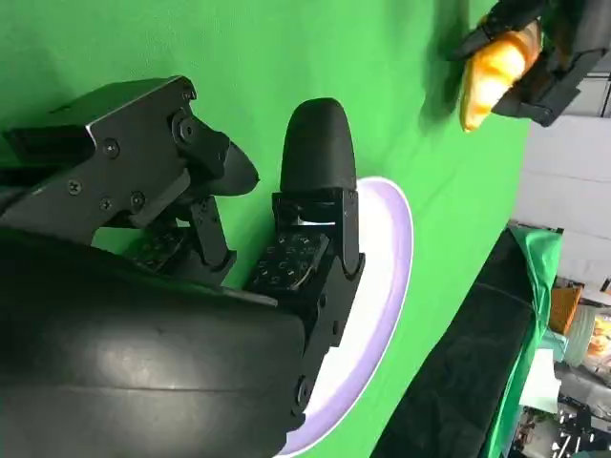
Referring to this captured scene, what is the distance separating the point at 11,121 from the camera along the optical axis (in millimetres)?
122

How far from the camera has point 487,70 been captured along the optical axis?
30.2cm
